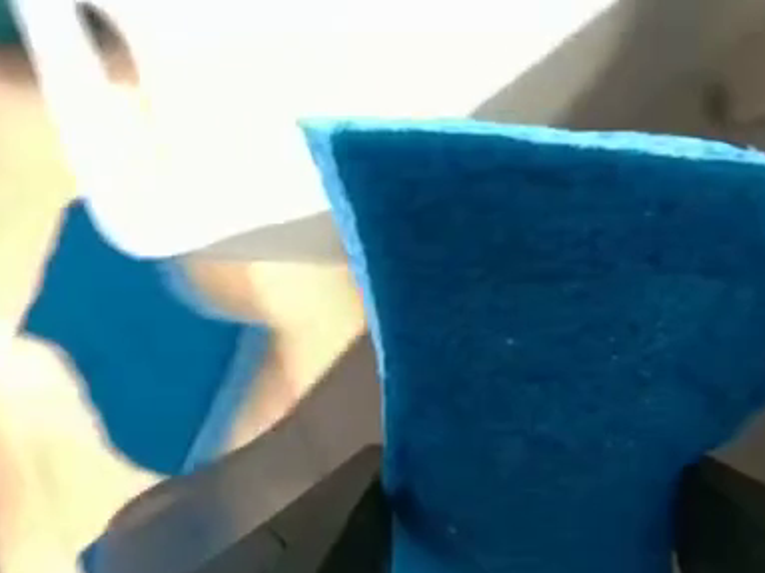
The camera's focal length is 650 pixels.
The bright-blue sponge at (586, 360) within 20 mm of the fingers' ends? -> no
